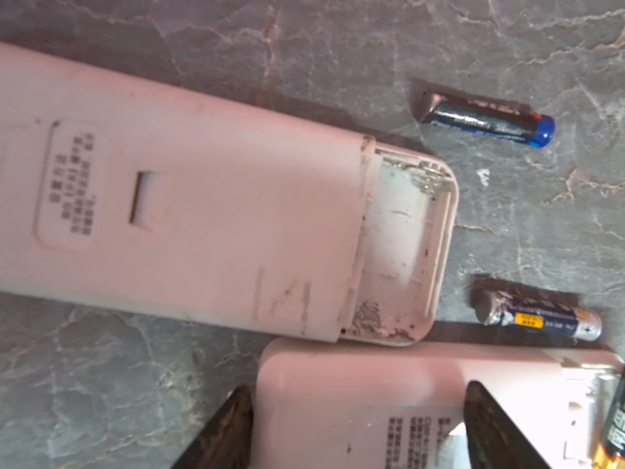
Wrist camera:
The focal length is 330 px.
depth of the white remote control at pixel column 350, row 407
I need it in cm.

Its depth is about 9.1 cm.

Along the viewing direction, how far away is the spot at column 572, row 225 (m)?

About 0.107 m from the camera.

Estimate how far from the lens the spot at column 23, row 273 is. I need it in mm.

I'd say 88 mm.

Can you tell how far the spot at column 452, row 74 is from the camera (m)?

About 0.100 m from the camera.

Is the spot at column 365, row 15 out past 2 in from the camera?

Yep

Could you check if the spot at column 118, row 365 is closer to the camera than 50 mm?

Nope

